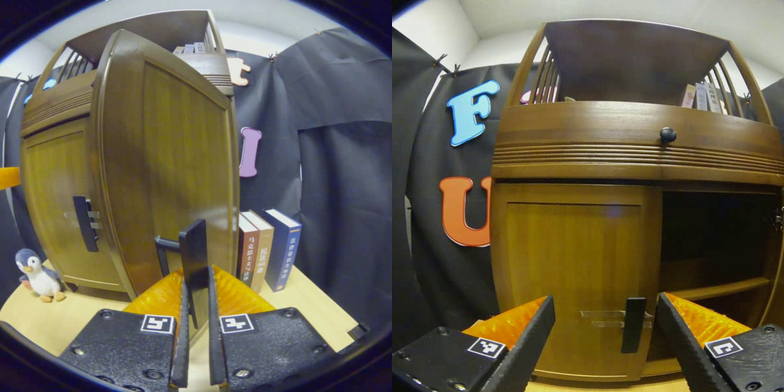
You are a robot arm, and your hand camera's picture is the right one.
Question: How long would a straight line from the shelf at <718, 289> to the round knob at <667, 134> be? (Unit: cm) A rough figure will do. Tell me briefly.
Answer: It comes to 31 centimeters.

Question: How long would a straight line from the wooden shoe cabinet at <640, 144> to the spot at pixel <767, 155> be? (Unit: cm) A rough figure will do. Tell me briefly.
Answer: It comes to 26 centimeters.

Question: How long would a straight line from the spot at pixel <639, 337> to the spot at pixel <707, 87> be? (Unit: cm) A rough figure will do. Tell me briefly.
Answer: It comes to 83 centimeters.

Question: How long would a straight line from the spot at pixel <737, 178> to the spot at pixel <635, 120> be? (Unit: cm) A rough figure will do. Tell me briefly.
Answer: It comes to 20 centimeters.

Question: How long would a straight line from the spot at pixel <666, 328> to the spot at pixel <697, 57> be? (Unit: cm) A rough figure will do. Tell me briefly.
Answer: It comes to 83 centimeters.

Question: In this photo, does the shelf at <718, 289> lie less than 60 centimeters from the point the shot was taken from? Return a boolean.
Answer: true

Question: From where the camera stands, is the spot at pixel <666, 328> or the spot at pixel <737, 178> closer? Tell me briefly.
Answer: That would be the spot at pixel <666, 328>.

Question: Tell me the distance between the camera and the round knob at <667, 134>. (Unit: cm) A rough figure will do. Tell me briefly.
Answer: Its depth is about 29 centimeters.

